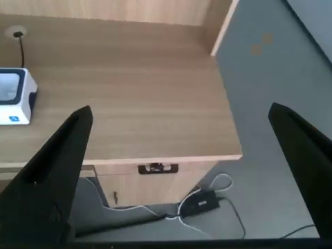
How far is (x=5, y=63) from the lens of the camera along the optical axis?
54.3cm

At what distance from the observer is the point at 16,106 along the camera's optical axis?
0.443 m

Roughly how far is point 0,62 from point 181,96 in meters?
0.458

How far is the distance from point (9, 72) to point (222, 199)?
111.6cm

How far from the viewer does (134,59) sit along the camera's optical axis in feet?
2.027

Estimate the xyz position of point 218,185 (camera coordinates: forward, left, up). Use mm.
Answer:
(1256, -289, -339)

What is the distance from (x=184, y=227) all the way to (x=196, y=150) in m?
0.756

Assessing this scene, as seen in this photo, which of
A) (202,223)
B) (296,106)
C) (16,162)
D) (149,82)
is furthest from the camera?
(296,106)

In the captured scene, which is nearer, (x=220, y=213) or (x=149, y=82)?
(x=149, y=82)

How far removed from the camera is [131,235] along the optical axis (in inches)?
42.41

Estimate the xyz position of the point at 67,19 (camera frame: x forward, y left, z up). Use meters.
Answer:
(0.628, 0.277, 0.299)

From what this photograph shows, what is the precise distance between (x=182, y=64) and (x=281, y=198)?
107.0cm

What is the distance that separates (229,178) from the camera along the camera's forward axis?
1291mm

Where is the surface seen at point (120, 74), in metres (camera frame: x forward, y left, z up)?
(0.587, 0.120, 0.131)

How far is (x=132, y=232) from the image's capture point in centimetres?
108.2

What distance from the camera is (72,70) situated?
566mm

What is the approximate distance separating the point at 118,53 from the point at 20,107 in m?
0.288

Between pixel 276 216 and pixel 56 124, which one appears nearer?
pixel 56 124

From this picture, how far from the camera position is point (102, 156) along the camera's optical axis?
0.471 m

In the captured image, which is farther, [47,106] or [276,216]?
[276,216]

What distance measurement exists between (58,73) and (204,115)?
0.385m

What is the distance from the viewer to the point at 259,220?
121.4 cm

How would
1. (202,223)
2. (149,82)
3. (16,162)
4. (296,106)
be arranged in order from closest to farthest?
(16,162), (149,82), (202,223), (296,106)
